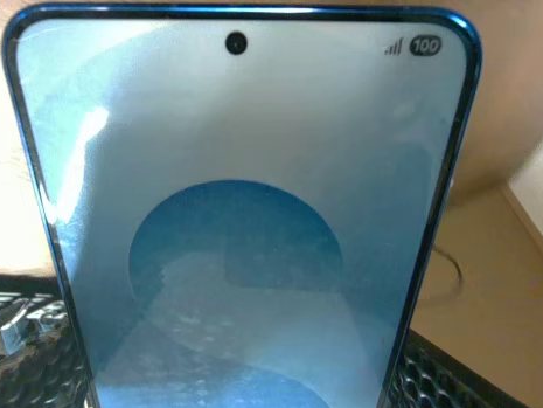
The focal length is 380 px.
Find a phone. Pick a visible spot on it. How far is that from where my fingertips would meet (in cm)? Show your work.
Where the fingertips would meet: pixel (240, 345), depth ≈ 9.5 cm
Phone: pixel (242, 129), depth ≈ 6.6 cm
Forward = object depth - fingertip depth = 6.6 - 9.5 = -2.9 cm
Right of the fingertips ≈ 0.1 cm
Down from the fingertips ≈ -4.8 cm
Straight-line distance = sqrt(forward^2 + right^2 + down^2) = sqrt((-2.9)^2 + 0.1^2 + (-4.8)^2) = 5.6 cm
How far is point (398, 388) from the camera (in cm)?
8.7
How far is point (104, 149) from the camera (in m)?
0.068
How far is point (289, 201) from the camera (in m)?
0.072
